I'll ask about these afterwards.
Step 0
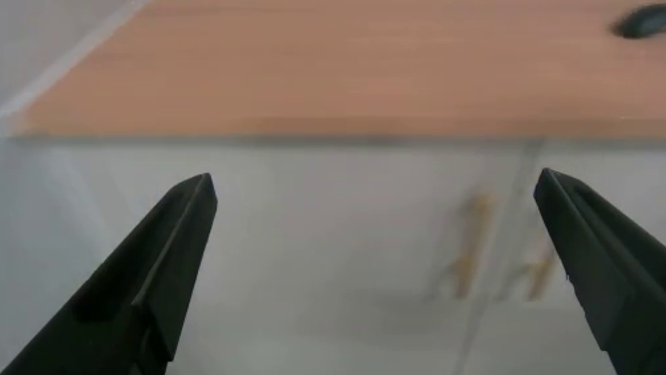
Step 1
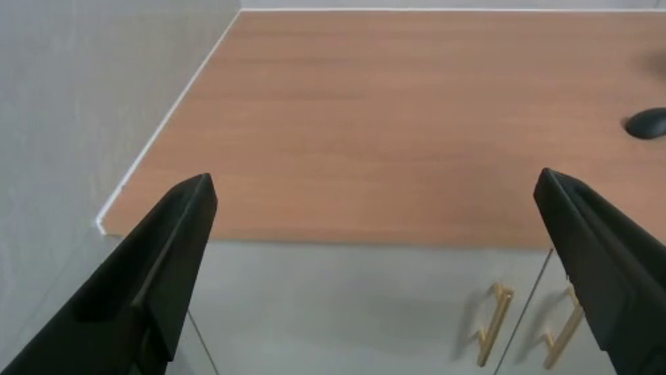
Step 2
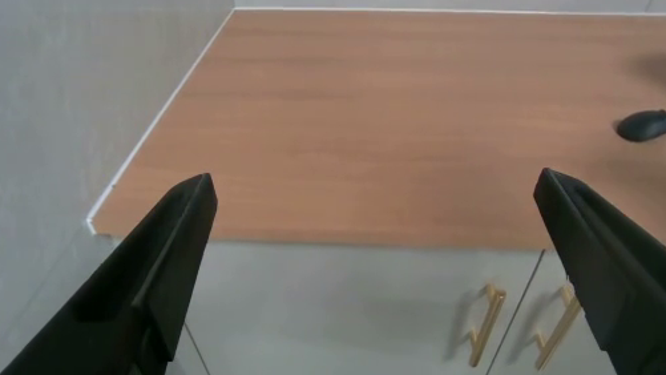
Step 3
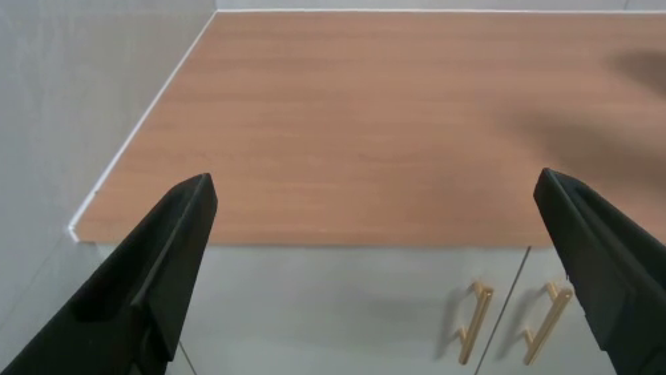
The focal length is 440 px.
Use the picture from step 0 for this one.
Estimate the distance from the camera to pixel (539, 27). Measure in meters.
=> 0.481m.
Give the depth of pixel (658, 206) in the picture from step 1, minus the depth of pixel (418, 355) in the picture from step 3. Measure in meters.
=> -0.165m.
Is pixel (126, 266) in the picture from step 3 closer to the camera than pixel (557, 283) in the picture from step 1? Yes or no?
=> Yes.
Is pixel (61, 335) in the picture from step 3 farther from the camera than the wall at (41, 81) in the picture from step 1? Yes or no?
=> No.
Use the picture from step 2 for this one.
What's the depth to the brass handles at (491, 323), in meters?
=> 0.469m.
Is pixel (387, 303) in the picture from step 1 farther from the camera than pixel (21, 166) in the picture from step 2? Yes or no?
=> Yes.
